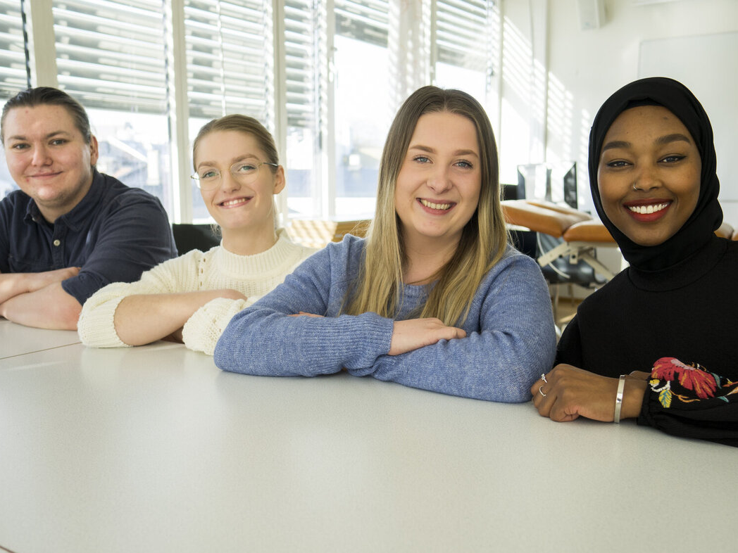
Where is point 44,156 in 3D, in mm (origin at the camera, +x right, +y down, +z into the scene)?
(-968, -358, 2003)

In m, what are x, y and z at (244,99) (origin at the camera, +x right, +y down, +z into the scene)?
(-0.79, -1.14, 4.27)

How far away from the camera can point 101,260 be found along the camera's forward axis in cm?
182

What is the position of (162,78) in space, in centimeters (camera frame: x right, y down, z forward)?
(-118, -113, 381)

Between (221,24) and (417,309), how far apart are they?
10.9 feet

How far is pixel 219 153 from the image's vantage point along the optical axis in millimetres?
1627

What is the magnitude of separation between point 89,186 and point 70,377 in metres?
1.05

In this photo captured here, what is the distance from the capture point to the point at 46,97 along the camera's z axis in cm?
200

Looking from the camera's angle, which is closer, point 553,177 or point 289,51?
point 289,51

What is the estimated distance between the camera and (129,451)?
0.86 metres

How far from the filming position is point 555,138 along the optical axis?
6726 millimetres

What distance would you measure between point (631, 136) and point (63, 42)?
122 inches

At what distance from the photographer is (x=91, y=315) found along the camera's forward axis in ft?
4.91

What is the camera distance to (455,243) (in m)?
1.39

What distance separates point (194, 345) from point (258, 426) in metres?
0.52

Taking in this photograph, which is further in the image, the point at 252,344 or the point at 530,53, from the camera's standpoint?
the point at 530,53

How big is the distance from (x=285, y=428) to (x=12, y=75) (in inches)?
114

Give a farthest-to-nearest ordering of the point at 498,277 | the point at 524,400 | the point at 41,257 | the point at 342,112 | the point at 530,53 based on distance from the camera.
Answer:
1. the point at 530,53
2. the point at 342,112
3. the point at 41,257
4. the point at 498,277
5. the point at 524,400

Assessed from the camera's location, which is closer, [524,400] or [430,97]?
[524,400]

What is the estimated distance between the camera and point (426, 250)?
1399 mm

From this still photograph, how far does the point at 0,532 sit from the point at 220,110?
376 cm

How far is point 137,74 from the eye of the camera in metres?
3.68

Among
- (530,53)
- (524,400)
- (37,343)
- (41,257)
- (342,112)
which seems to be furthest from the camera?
(530,53)
